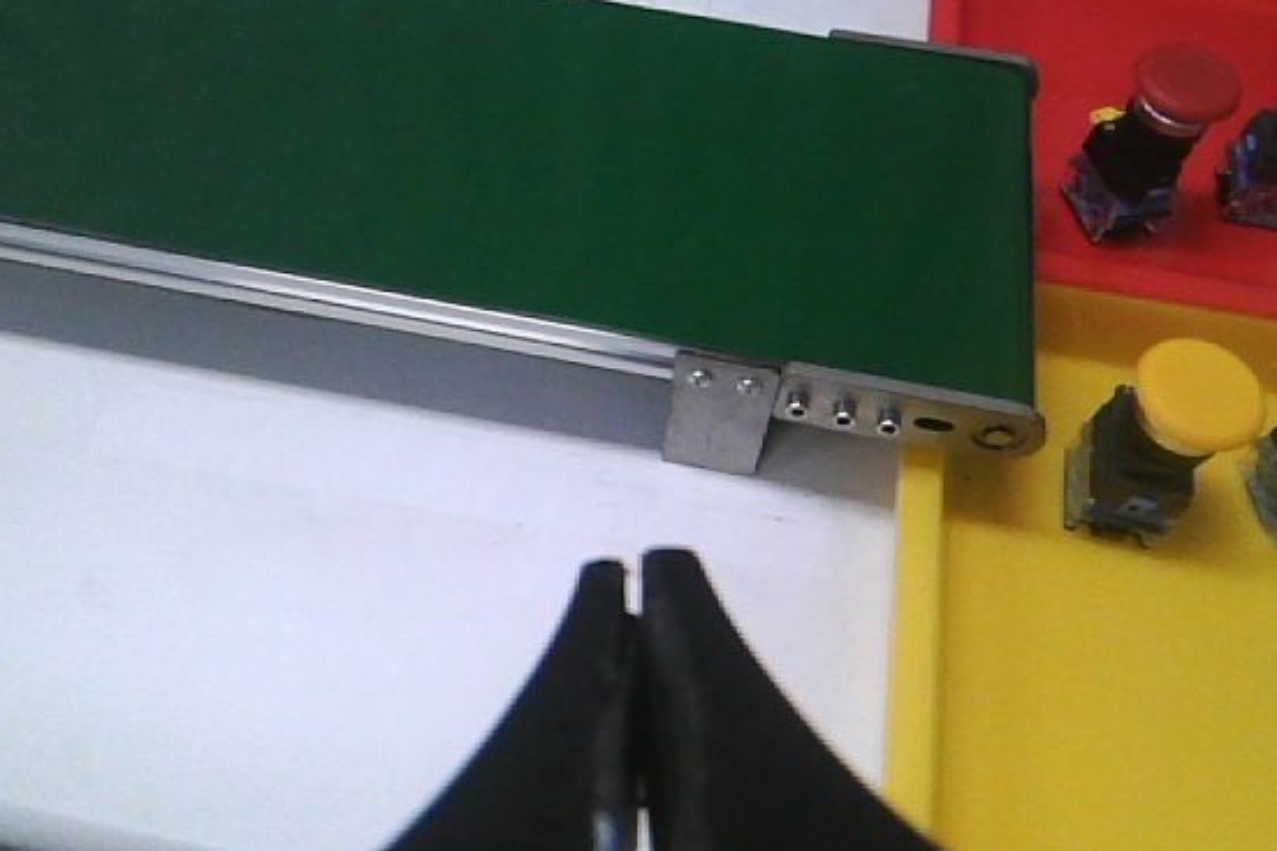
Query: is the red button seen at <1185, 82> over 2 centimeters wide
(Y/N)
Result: Y
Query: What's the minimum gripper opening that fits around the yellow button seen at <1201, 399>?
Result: about 3.6 centimeters
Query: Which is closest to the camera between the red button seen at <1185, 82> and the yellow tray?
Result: the yellow tray
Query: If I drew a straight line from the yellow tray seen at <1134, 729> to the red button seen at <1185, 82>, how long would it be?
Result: about 22.3 centimeters
